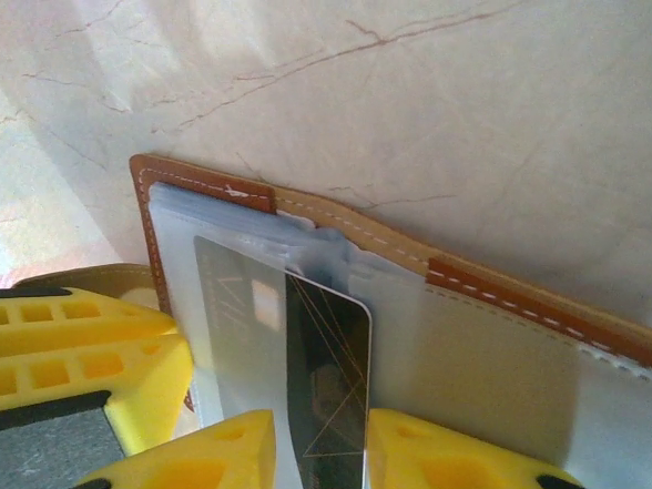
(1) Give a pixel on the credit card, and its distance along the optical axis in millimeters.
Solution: (329, 411), 102 mm
